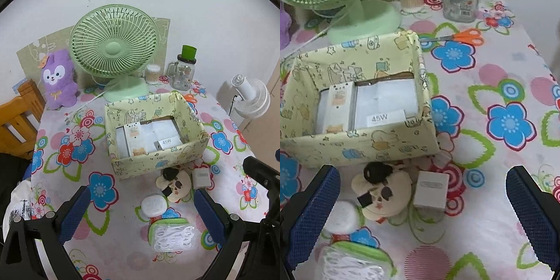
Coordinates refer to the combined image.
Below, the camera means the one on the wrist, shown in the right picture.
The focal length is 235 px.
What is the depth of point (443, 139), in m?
0.34
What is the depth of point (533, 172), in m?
0.30
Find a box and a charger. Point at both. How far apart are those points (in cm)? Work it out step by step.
Box: pixel (363, 146), depth: about 26.6 cm
Charger: pixel (432, 190), depth: about 27.7 cm
Gap in the image plane: about 9.9 cm
Depth gap = 27.7 - 26.6 = 1.1 cm
Distance = sqrt(gap in the image plane^2 + depth gap^2) = sqrt(9.9^2 + 1.1^2) = 10.0 cm
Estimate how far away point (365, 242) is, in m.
0.26
